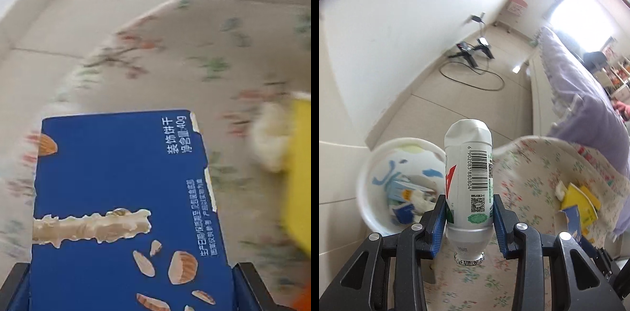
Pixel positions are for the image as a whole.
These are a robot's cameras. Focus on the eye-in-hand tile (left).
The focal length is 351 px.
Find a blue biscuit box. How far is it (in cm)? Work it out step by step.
Pixel: (123, 248)
Endpoints: (31, 252), (222, 236)
Apparent size = sqrt((222 - 31)^2 + (252 - 236)^2) = 192 px
Real size ≈ 6.2 cm
Depth = focal length * real size / apparent size = 351 * 6.2 / 192 = 11.3 cm
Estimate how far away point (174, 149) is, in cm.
12.8
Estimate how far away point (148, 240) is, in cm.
11.0
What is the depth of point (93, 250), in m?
0.108
